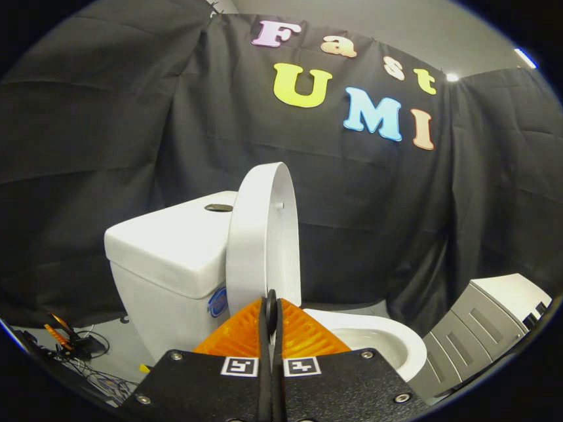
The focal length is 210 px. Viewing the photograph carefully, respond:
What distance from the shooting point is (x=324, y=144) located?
3.188ft

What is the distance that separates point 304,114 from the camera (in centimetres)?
95.7

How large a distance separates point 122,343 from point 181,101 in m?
1.190

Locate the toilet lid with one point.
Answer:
(263, 236)

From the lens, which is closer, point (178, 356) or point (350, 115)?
point (178, 356)

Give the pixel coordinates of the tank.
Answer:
[165, 255]

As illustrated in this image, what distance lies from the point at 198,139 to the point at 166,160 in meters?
0.191

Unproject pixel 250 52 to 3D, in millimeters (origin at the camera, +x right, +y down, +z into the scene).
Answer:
(-172, -1043, 893)

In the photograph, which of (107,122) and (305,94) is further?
(305,94)

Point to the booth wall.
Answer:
(80, 164)

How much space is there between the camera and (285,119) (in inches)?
37.55

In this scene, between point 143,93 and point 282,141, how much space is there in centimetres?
71.5

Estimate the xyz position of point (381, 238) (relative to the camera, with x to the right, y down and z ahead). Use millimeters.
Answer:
(527, 168, 1041)

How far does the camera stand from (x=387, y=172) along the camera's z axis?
1002 mm

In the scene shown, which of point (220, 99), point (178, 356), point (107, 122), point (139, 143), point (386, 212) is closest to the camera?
point (178, 356)

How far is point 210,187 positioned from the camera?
3.100 ft

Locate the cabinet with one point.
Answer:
(480, 334)

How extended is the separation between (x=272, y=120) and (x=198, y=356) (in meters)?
1.052

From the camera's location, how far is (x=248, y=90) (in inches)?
36.09

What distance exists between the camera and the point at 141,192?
2.630ft

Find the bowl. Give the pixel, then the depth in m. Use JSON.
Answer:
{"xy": [388, 344], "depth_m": 0.367}

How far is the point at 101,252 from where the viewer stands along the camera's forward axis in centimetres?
62.8
